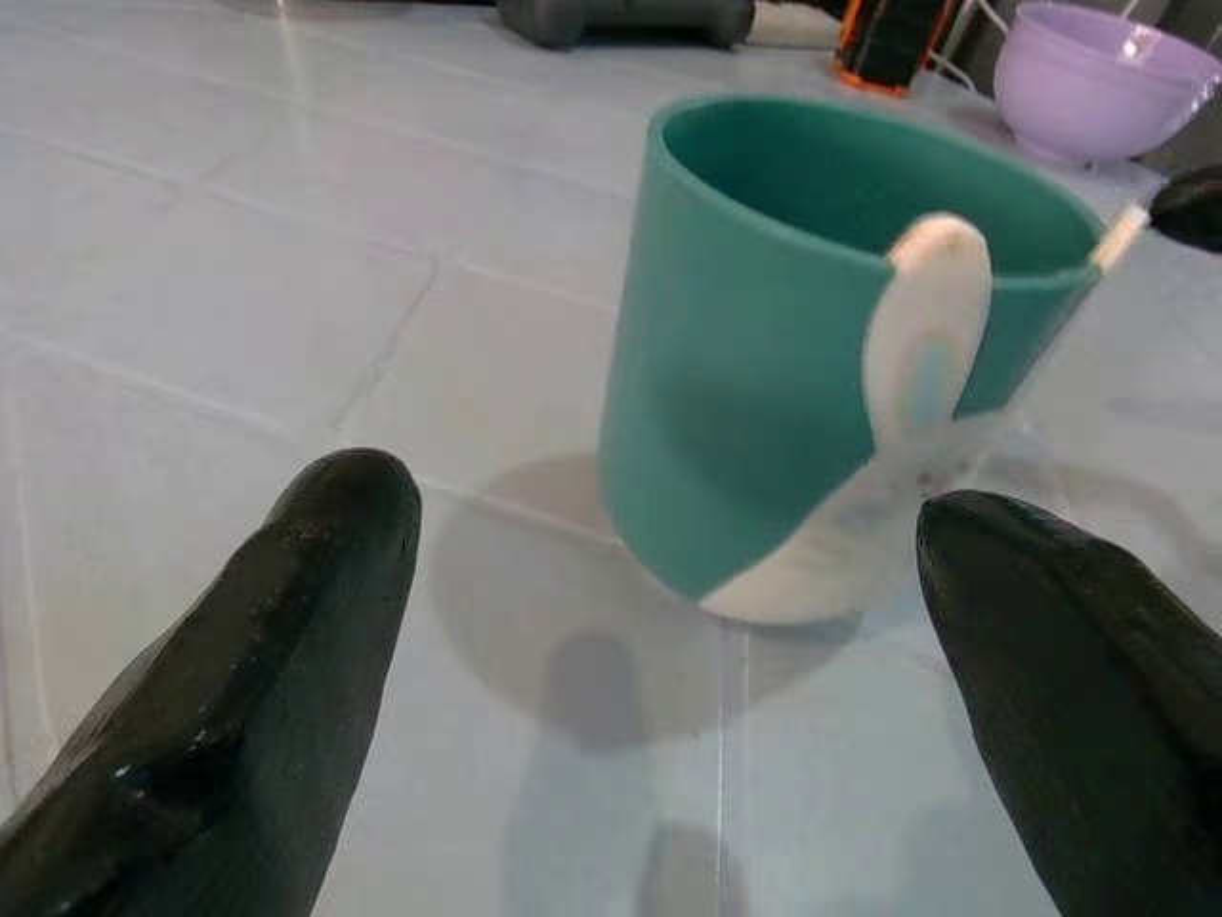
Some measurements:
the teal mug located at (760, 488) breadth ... 2.8 inches
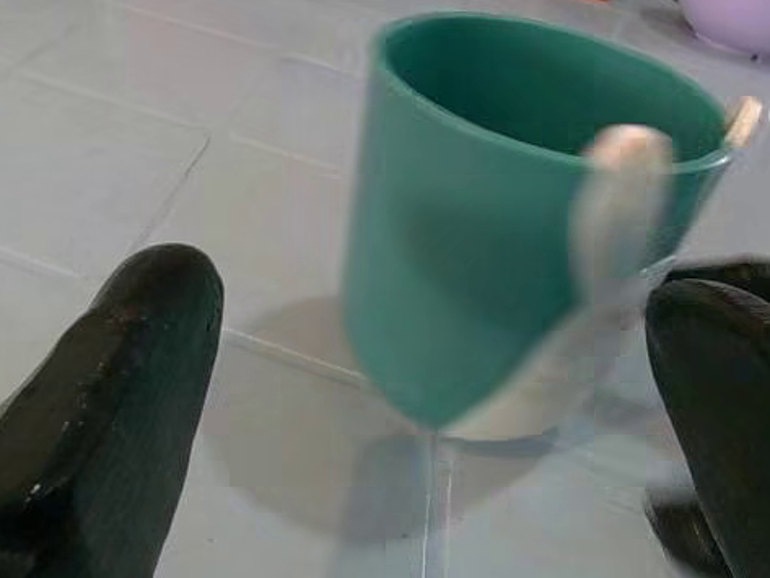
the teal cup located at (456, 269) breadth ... 2.9 inches
